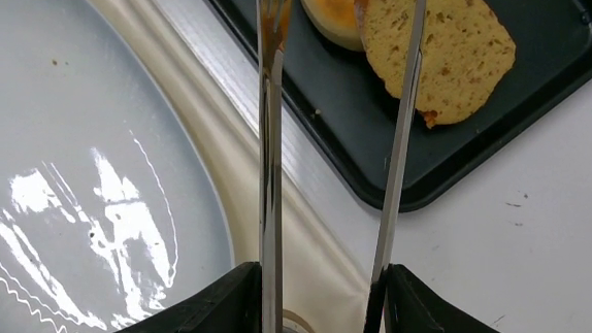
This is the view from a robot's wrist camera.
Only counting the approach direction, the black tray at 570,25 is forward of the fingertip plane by 22.6 centimetres.
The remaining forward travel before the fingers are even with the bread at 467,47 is 16.6 centimetres.
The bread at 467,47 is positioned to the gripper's right.
